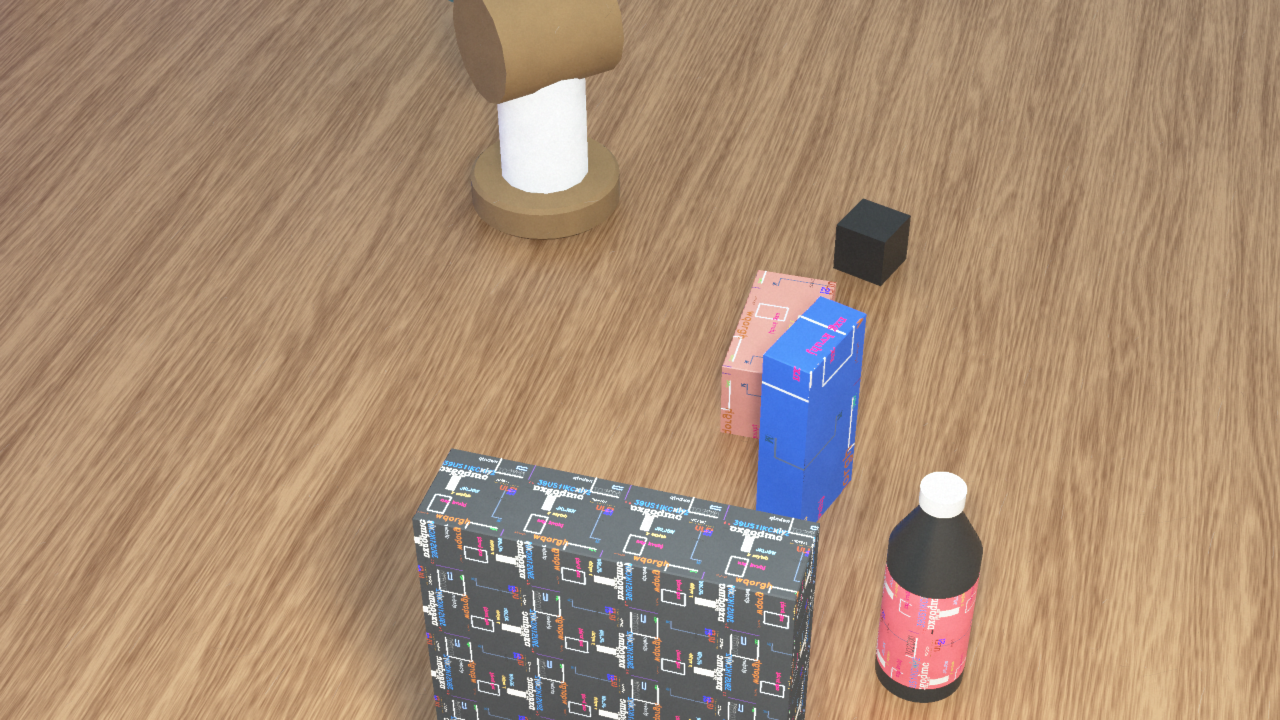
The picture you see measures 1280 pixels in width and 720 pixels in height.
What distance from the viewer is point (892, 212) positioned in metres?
1.644

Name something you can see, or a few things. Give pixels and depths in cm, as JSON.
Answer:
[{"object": "bottle", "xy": [929, 594], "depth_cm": 120.6}]

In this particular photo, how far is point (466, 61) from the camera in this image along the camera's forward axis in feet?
5.416

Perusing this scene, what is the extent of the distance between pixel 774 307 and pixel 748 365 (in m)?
0.078

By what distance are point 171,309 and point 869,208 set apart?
63.4cm

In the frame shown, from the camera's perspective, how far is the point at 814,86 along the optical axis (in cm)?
190.2

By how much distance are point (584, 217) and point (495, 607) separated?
73.6cm

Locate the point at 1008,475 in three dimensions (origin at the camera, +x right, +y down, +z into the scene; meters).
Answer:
(0.294, 0.092, 1.452)

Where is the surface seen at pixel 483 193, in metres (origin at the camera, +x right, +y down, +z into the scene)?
(-0.146, -0.156, 1.700)

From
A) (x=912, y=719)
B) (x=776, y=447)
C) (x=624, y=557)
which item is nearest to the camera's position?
(x=624, y=557)

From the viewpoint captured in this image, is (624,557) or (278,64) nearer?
(624,557)

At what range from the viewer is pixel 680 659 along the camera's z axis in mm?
990

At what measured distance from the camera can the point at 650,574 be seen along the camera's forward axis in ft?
3.130

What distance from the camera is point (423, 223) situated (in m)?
1.721

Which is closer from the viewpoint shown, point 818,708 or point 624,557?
point 624,557

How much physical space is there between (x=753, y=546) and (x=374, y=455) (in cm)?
58.3

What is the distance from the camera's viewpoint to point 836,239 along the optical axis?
5.383 ft

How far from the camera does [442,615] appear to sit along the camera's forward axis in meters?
1.027
